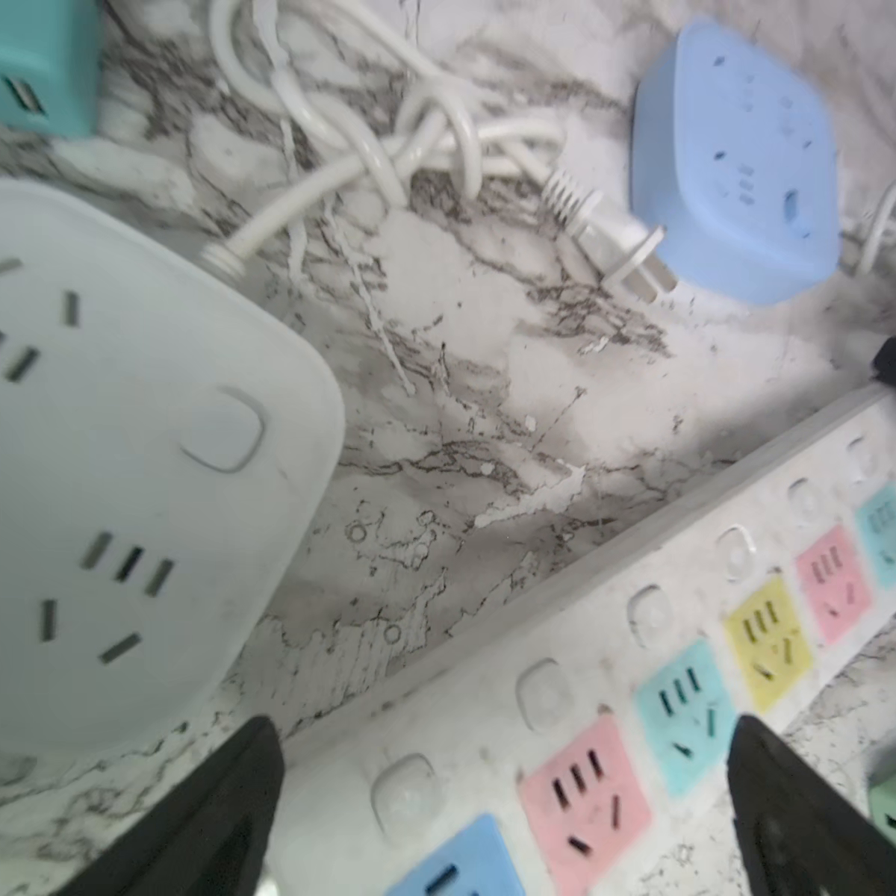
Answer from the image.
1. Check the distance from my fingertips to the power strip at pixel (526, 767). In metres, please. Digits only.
0.035
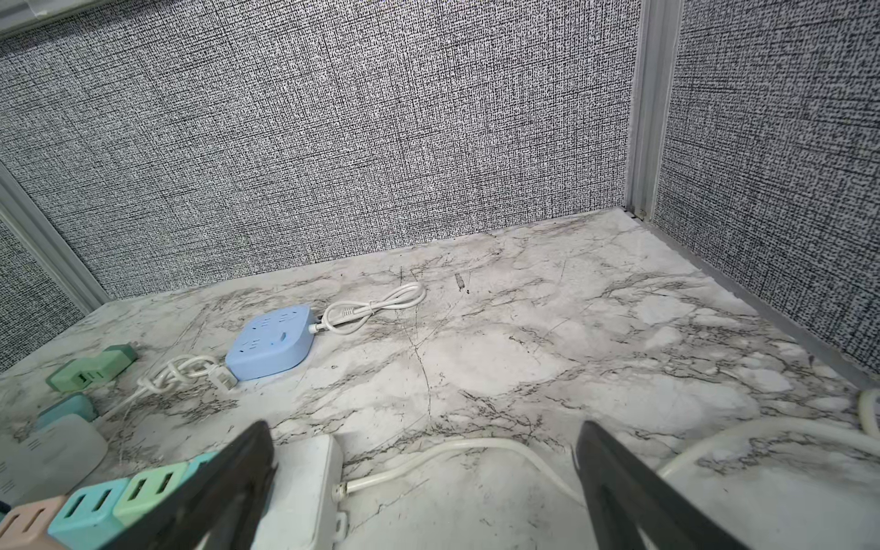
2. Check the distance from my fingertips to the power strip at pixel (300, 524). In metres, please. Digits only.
0.185
